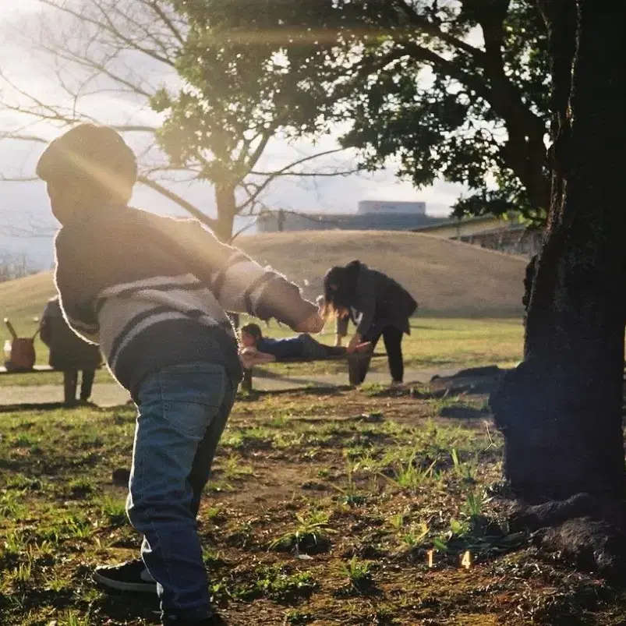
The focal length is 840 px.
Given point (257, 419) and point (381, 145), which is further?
point (381, 145)

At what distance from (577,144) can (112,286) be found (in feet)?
7.65

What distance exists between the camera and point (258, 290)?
295 cm

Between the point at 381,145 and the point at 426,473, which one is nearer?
the point at 426,473

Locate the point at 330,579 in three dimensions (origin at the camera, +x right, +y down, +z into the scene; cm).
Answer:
(7, 105, 333)

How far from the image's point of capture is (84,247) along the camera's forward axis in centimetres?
290

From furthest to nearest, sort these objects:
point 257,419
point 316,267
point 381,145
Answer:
1. point 316,267
2. point 381,145
3. point 257,419

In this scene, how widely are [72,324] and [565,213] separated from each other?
7.68 ft

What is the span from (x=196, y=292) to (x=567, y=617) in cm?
165

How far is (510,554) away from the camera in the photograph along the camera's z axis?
132 inches

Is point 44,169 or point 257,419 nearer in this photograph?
point 44,169

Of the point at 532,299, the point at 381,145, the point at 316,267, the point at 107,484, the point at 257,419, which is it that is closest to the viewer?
the point at 532,299

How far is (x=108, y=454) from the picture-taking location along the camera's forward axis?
6.07m

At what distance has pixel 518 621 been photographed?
280 centimetres

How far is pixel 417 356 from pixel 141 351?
53.3 ft

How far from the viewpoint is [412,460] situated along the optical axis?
5258 millimetres

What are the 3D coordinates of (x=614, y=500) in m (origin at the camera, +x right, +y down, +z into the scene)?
(1.29, 0.80, 3.60)

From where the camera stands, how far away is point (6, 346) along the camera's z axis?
1081 centimetres

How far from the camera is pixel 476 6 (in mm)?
9914

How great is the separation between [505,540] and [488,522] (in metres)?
0.16

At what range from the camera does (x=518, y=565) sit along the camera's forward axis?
10.6ft

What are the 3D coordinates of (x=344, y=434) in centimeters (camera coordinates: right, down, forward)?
(25, 96, 663)

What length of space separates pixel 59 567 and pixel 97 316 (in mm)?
1256
